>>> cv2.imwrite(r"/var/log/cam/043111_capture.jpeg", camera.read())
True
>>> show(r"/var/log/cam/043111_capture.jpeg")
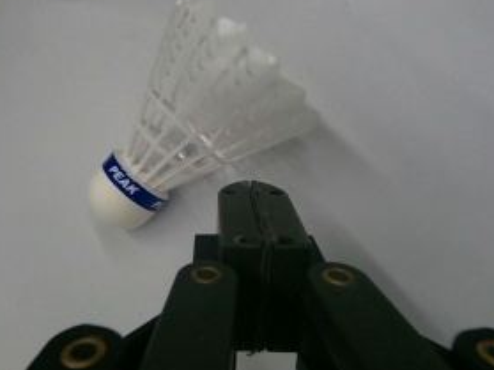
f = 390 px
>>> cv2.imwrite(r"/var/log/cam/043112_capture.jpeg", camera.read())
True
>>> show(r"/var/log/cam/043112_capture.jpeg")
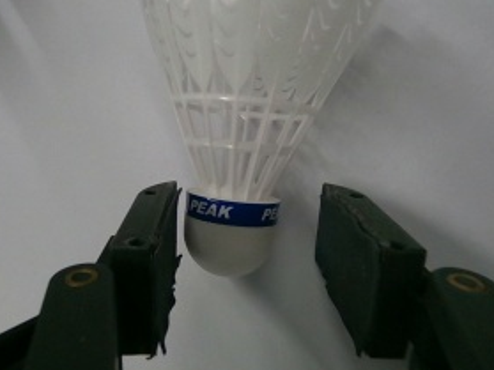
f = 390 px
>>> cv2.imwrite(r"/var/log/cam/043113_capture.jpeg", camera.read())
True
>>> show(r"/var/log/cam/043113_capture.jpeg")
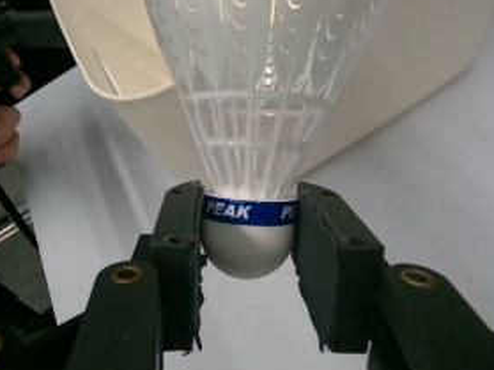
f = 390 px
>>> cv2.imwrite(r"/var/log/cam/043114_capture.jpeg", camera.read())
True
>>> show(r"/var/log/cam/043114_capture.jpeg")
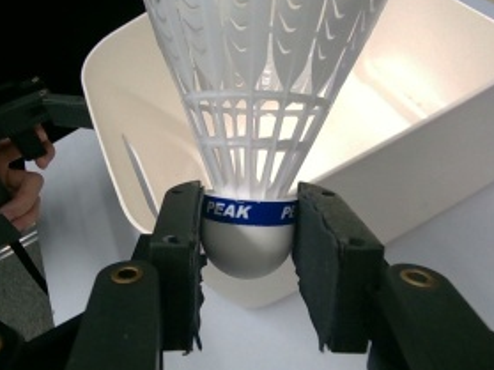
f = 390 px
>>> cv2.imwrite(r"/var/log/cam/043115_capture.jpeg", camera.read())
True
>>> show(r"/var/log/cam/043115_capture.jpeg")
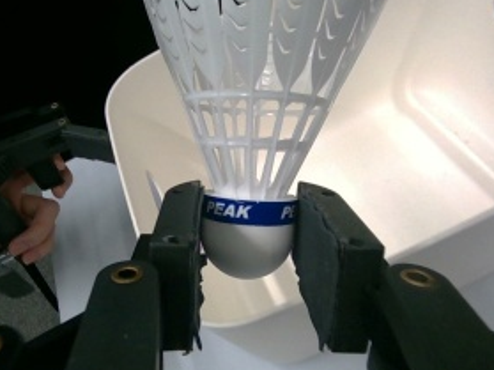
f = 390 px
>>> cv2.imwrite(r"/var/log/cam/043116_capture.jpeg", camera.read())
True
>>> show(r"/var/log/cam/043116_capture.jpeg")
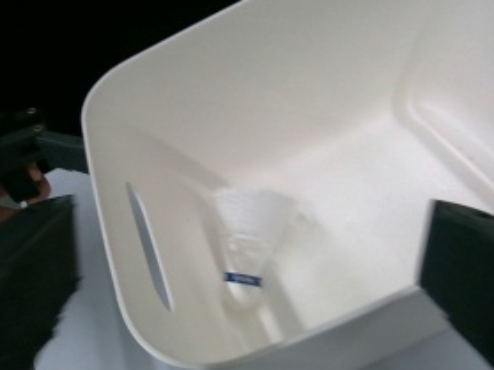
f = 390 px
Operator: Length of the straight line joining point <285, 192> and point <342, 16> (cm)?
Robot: The segment joining point <285, 192> and point <342, 16> has a length of 13.5 cm.
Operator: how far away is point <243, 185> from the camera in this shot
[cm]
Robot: Point <243, 185> has a depth from the camera of 32.5 cm.
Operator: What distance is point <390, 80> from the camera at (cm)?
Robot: The distance between the camera and point <390, 80> comes out to 32.2 cm.
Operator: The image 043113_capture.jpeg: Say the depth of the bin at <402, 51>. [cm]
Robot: By my estimate, the bin at <402, 51> is 23.1 cm from the camera.
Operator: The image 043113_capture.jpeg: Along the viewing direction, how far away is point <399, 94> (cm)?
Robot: The distance between the lens and point <399, 94> is 26.7 cm.
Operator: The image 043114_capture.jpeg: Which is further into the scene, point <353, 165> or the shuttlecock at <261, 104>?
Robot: Of point <353, 165> and the shuttlecock at <261, 104>, the more distant from the viewpoint is point <353, 165>.
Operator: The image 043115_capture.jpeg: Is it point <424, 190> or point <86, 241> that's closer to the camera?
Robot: Comparing point <424, 190> with point <86, 241>, the nearer to the camera is point <424, 190>.
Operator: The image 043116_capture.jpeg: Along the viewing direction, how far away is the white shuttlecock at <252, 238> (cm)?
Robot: The white shuttlecock at <252, 238> sits 29.9 cm from the camera.
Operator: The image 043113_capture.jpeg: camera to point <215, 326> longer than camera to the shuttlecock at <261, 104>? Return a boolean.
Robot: True
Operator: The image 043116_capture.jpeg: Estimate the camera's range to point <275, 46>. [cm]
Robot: Along the camera's viewing axis, point <275, 46> is 25.9 cm out.
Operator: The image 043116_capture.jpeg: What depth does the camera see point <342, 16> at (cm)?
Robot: Measured from the camera, point <342, 16> is 26.5 cm away.
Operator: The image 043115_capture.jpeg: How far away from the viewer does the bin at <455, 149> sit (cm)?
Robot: From the lens, the bin at <455, 149> is about 32.0 cm away.
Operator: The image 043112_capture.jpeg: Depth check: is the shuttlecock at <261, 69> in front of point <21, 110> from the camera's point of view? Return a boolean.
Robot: True
